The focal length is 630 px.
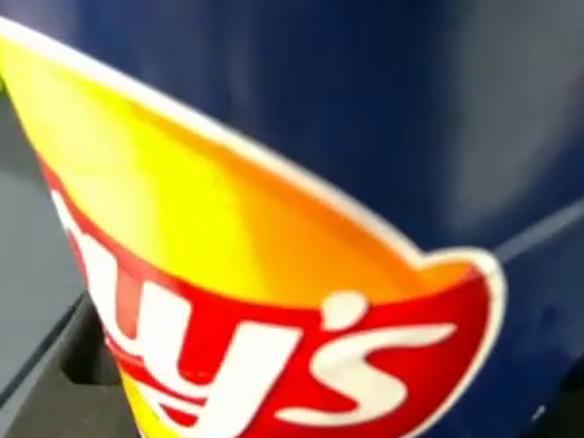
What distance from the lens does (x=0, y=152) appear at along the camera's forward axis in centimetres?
31.2

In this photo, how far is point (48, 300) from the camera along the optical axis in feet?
0.853

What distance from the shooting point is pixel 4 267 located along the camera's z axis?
26.9 centimetres

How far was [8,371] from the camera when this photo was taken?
0.238 m

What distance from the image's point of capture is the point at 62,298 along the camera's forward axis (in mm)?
261

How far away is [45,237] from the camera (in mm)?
281
